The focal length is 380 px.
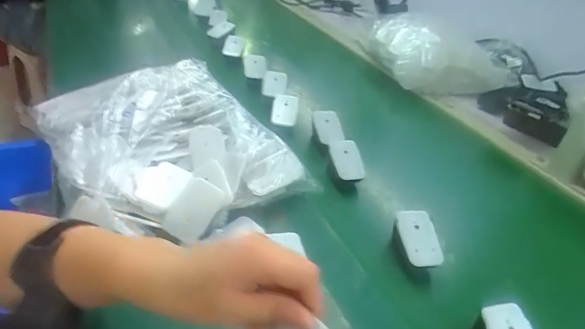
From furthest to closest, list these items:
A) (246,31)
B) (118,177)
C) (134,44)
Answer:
(134,44), (246,31), (118,177)

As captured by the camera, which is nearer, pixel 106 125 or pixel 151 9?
pixel 106 125

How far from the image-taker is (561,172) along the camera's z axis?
606mm

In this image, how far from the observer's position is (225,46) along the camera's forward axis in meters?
0.793

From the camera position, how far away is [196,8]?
2.933 ft

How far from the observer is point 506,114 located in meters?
0.705

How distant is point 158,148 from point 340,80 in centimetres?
46.3

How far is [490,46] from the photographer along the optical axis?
0.816 meters

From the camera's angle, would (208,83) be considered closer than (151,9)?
Yes

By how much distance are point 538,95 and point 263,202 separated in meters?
0.600

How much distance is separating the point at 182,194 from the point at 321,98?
60.0 cm

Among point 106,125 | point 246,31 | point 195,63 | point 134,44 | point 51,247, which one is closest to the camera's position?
point 51,247

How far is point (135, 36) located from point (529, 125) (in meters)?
0.898

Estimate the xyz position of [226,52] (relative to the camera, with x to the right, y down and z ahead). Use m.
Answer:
(-0.137, -0.231, 0.795)

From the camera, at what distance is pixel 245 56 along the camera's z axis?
0.747m

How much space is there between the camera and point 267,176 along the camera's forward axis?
1.530 ft

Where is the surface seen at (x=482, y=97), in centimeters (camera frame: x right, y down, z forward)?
(37.2, -13.2, 75.4)

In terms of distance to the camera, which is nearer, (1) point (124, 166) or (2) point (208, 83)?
(1) point (124, 166)

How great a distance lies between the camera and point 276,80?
0.679m

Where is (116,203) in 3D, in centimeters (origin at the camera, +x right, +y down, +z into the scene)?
(-19.0, 4.2, 41.5)

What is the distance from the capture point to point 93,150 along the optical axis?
1.452 ft

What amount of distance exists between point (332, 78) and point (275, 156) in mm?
410

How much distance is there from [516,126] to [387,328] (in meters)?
0.484
